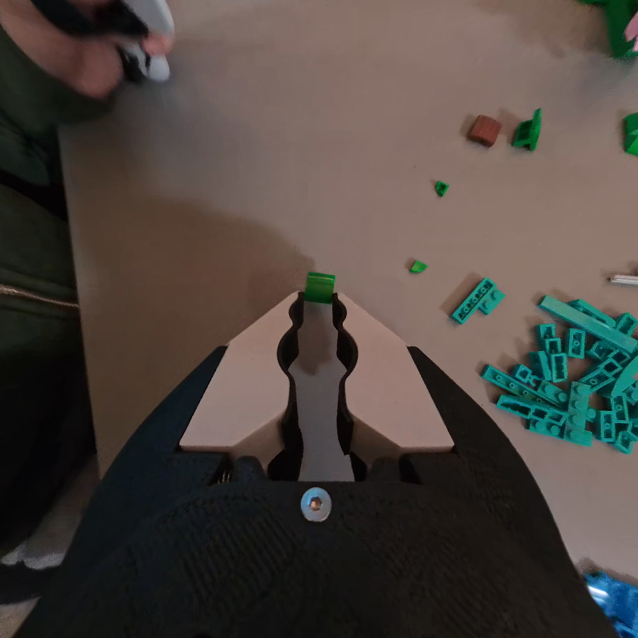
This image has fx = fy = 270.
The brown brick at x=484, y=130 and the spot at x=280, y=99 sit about 0.14 m from each other.
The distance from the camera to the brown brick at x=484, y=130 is 0.17 m.
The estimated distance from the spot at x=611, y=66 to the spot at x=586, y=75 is 0.02 m.
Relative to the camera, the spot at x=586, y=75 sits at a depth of 0.18 m.
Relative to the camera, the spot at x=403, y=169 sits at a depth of 0.18 m.
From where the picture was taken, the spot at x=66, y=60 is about 0.15 m away.
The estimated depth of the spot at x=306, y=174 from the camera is 0.18 m.
